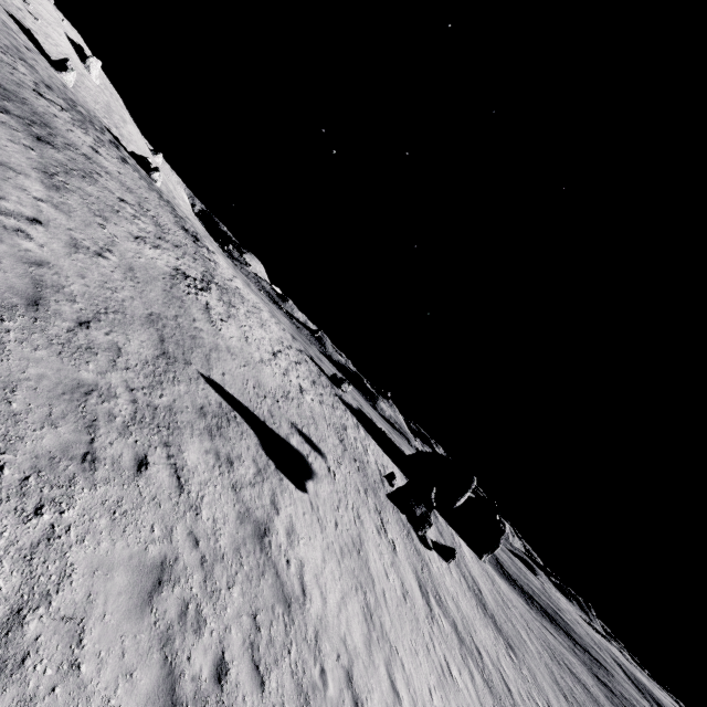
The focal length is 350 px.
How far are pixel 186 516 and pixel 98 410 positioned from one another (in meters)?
2.98

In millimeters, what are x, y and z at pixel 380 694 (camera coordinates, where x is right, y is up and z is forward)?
(776, -9776, 10141)

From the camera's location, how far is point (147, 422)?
8766 millimetres

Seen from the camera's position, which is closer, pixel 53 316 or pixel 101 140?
pixel 53 316

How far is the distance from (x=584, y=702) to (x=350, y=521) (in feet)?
154

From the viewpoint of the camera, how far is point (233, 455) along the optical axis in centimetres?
1131

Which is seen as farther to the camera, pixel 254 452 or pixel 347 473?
pixel 347 473

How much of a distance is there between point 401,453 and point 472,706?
3663 centimetres

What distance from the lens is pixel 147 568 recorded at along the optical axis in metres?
6.24

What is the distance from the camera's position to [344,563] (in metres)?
13.4

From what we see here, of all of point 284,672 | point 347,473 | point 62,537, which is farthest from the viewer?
point 347,473

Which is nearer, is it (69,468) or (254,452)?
(69,468)

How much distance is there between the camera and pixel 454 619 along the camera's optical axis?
885 inches

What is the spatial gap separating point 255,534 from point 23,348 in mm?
6889

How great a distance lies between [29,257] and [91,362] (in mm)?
3274

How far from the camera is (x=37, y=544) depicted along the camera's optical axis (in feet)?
16.4

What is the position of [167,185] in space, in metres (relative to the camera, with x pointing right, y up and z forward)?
(-41.50, 37.56, 78.81)

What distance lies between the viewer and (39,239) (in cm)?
974

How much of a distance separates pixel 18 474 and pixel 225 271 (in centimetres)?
2751

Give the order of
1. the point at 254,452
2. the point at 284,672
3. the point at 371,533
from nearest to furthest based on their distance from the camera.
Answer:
the point at 284,672
the point at 254,452
the point at 371,533

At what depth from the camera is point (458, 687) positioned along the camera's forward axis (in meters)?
15.8

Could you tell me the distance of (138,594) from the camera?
581cm

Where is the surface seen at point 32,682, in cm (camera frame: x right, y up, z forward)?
(-374, -383, 412)
